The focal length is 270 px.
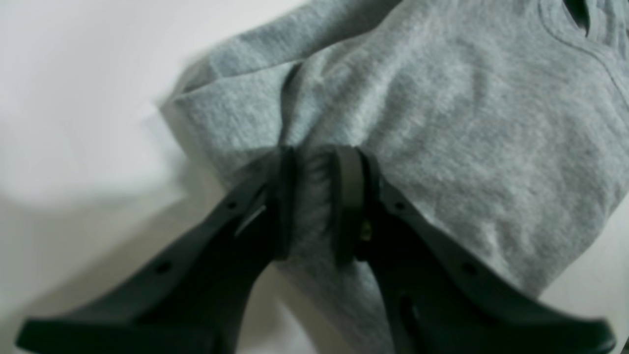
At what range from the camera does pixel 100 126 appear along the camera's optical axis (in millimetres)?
112

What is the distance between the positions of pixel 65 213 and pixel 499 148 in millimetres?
196

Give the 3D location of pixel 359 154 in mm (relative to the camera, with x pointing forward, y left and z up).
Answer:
(98, -15, 9)

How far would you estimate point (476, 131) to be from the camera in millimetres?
130

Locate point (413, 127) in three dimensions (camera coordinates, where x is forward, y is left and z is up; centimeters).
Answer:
(12.4, -4.4, 2.5)

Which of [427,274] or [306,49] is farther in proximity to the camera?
[306,49]

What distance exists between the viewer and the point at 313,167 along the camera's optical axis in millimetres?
111

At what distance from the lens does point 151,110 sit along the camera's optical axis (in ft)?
0.386

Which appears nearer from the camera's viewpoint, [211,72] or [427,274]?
[427,274]

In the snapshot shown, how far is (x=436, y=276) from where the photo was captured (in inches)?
2.47

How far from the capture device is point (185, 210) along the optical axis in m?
0.120

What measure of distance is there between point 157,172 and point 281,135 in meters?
0.058

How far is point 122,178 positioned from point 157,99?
1.49 inches

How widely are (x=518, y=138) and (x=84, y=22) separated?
0.686 feet

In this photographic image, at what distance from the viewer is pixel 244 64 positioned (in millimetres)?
120

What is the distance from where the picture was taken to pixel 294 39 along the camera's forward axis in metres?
0.127

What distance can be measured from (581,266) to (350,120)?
17.3 centimetres

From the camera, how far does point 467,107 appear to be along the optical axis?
13.2 centimetres

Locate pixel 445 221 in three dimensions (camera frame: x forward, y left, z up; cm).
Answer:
(11.9, -5.6, -1.9)

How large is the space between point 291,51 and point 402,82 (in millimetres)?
55
